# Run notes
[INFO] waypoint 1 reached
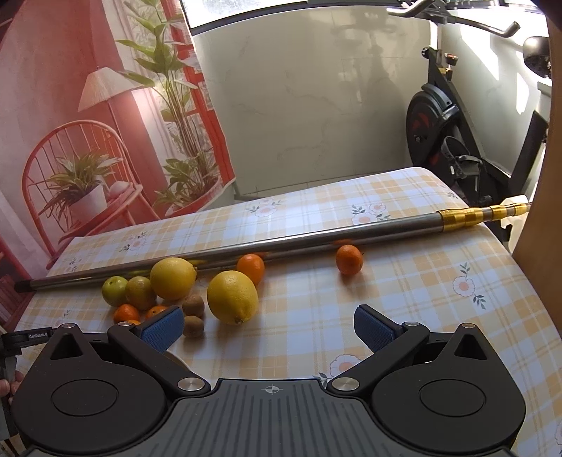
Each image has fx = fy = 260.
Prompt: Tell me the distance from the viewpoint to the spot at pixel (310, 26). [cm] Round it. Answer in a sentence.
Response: The spot at pixel (310, 26) appears at a camera distance of 93 centimeters.

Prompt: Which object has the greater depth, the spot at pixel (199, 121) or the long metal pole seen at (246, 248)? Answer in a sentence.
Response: Checking the spot at pixel (199, 121) against the long metal pole seen at (246, 248), the farther from the camera turns out to be the spot at pixel (199, 121).

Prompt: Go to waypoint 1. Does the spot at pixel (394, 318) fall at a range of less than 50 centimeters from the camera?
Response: yes

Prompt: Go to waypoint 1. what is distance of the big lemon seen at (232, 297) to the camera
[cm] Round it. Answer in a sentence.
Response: Seen from the camera, the big lemon seen at (232, 297) lies at a depth of 26 centimeters.

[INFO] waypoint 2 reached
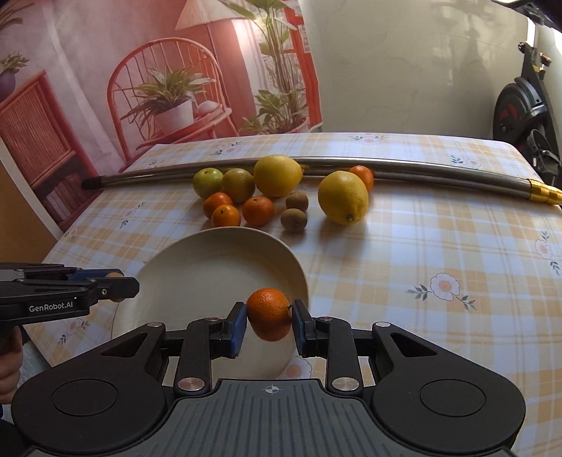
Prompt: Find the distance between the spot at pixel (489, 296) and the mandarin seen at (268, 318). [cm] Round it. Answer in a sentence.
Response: Measured point to point, the spot at pixel (489, 296) and the mandarin seen at (268, 318) are 21 centimeters apart.

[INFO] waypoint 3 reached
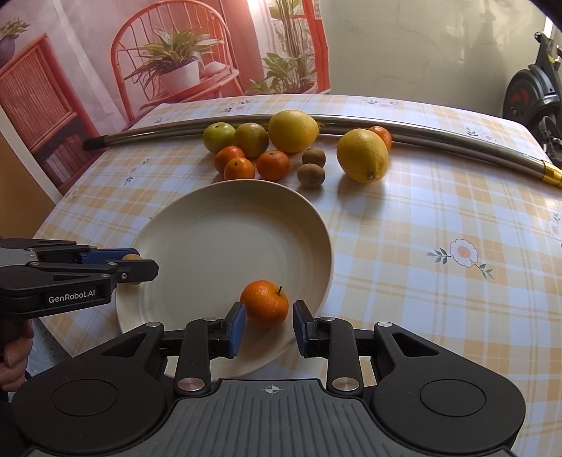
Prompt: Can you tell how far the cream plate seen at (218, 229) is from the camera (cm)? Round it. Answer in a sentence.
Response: The camera sees the cream plate seen at (218, 229) at a depth of 27 centimeters.

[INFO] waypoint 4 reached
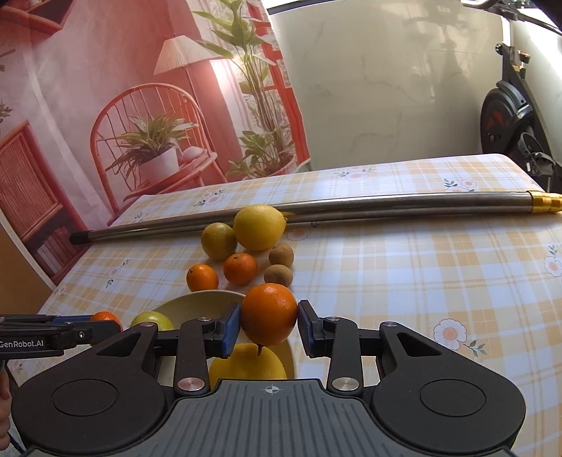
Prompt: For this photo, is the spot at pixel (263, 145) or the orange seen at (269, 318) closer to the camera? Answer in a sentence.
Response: Of the two, the spot at pixel (263, 145) and the orange seen at (269, 318), the one nearest the camera is the orange seen at (269, 318).

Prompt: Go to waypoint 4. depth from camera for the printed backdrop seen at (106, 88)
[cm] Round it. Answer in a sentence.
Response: The printed backdrop seen at (106, 88) is at a depth of 57 centimeters.

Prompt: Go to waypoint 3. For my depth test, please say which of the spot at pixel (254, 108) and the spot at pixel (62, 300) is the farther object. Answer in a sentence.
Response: Ranking the spot at pixel (254, 108) and the spot at pixel (62, 300) by depth, the farther comes out as the spot at pixel (254, 108).

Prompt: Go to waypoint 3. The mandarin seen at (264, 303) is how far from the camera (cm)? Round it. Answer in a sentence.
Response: The picture puts the mandarin seen at (264, 303) at a depth of 16 centimeters.

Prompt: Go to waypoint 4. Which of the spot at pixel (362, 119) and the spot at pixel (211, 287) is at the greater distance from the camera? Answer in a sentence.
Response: From the camera's viewpoint, the farther of the spot at pixel (362, 119) and the spot at pixel (211, 287) is the spot at pixel (362, 119).

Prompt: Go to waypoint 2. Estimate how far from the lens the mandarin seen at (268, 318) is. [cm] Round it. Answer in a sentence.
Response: The mandarin seen at (268, 318) has a depth from the camera of 13 centimeters.

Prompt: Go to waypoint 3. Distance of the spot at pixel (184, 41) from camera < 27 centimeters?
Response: no

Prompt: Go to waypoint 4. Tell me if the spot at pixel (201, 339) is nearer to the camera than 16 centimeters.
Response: yes

